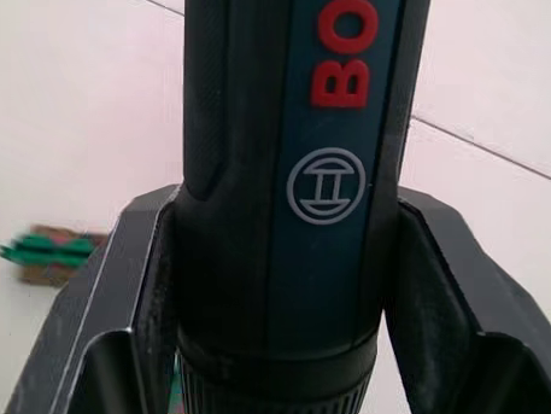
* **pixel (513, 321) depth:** 2.4 inches.
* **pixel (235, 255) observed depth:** 2.8 inches.
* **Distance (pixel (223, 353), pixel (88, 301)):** 1.0 inches.
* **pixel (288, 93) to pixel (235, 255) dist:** 1.0 inches.
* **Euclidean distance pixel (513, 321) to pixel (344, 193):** 1.0 inches.
